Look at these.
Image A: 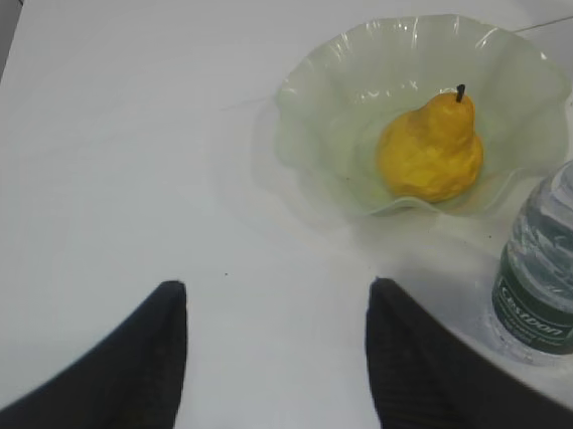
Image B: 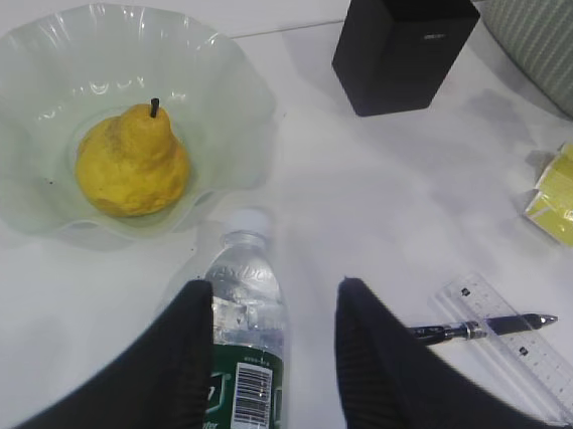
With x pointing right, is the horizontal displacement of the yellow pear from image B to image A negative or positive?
positive

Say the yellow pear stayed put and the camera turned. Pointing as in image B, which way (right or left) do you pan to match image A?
left

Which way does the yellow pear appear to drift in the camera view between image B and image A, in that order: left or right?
right

